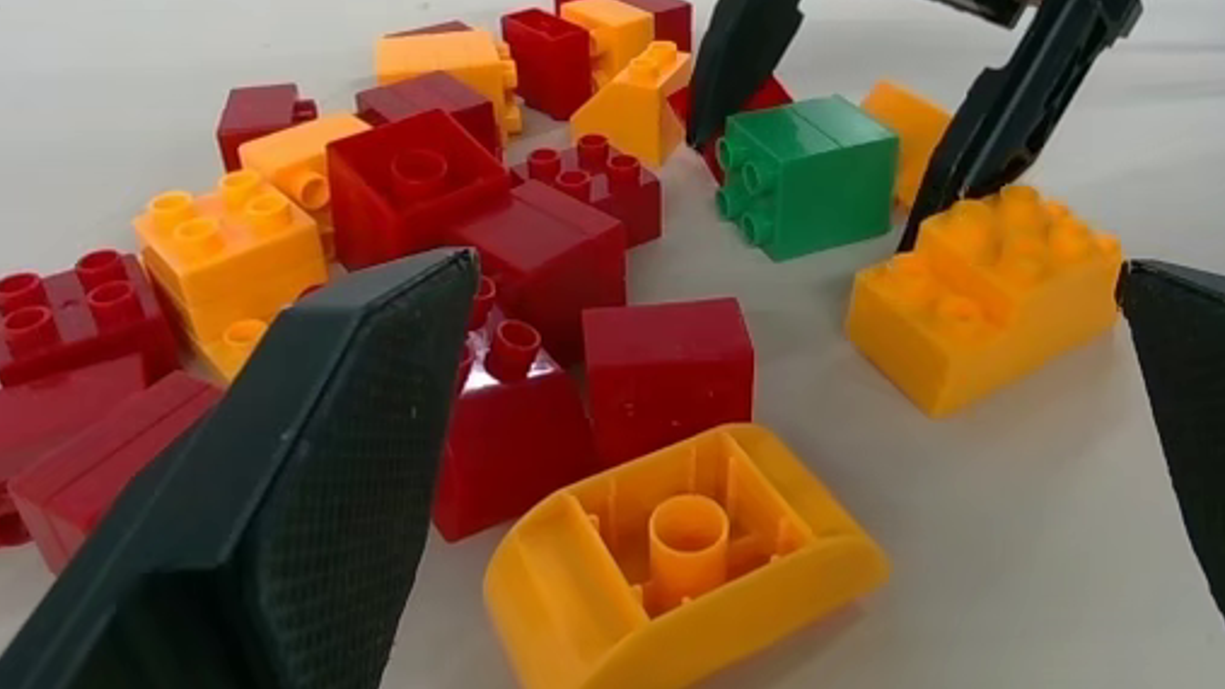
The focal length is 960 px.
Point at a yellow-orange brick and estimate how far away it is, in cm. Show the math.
Location: (989, 293)
Edge pixels: (865, 356), (1099, 232)
Span in pixels = √((1099 − 865)² + (356 − 232)²) = 265 px
Actual span ≈ 6.2 cm
Depth = focal length × actual span ÷ span in pixels = 960 × 6.2 ÷ 265 = 22.5 cm
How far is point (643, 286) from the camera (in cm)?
25.4
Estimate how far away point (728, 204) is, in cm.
27.5
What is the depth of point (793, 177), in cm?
24.7
